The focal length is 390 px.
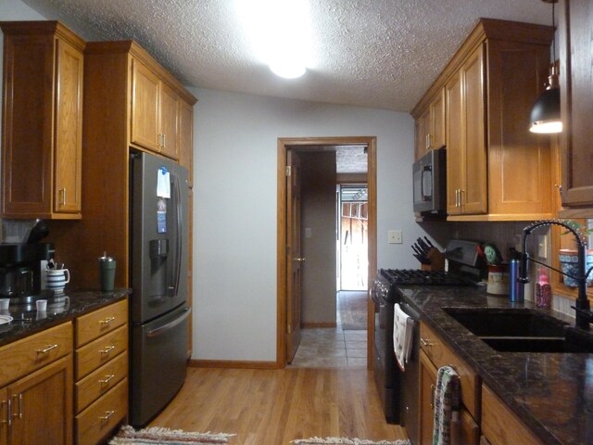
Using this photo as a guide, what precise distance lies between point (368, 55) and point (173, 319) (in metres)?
2.12

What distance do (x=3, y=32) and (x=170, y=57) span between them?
971 millimetres

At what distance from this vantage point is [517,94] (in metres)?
1.87

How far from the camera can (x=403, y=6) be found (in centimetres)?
179

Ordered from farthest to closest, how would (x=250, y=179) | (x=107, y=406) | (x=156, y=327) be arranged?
(x=250, y=179) > (x=156, y=327) > (x=107, y=406)

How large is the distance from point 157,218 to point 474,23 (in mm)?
2040

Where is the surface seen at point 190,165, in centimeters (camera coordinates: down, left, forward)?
(-49, 91, 334)

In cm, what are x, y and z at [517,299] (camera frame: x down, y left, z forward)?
(39, -112, 197)

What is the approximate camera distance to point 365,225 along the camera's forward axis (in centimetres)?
707

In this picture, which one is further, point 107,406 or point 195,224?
point 195,224

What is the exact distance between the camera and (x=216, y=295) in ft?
11.1

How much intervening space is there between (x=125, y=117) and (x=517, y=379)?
2279 millimetres

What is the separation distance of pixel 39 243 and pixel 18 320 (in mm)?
592

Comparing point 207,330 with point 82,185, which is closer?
point 82,185

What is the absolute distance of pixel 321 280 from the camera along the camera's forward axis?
475 cm

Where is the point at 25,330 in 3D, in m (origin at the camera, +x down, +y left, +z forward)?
(0.41, 1.03, 1.48)

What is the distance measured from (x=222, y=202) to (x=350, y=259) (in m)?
4.13

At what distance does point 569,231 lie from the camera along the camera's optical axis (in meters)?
1.56

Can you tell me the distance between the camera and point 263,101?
3.39 meters

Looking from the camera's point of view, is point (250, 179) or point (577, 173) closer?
point (577, 173)

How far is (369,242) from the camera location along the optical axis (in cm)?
334

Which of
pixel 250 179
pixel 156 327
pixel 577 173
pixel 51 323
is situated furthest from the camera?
pixel 250 179

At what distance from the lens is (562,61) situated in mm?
1150
